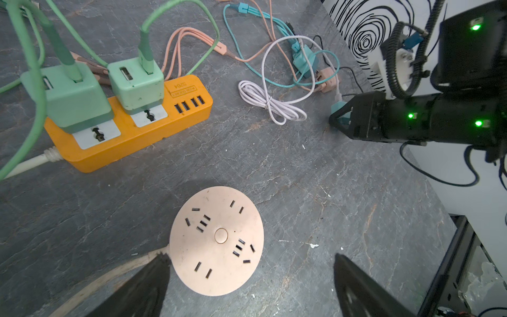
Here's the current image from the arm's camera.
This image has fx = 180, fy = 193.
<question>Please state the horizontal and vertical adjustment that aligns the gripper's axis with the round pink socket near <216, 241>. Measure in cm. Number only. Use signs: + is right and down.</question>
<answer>-3.5, 6.5</answer>
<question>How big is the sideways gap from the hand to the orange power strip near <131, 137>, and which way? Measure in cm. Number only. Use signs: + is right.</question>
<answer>-12.1</answer>
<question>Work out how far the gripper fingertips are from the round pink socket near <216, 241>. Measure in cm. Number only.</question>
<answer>10.1</answer>
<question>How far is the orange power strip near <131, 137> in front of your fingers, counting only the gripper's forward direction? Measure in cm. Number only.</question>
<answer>11.3</answer>
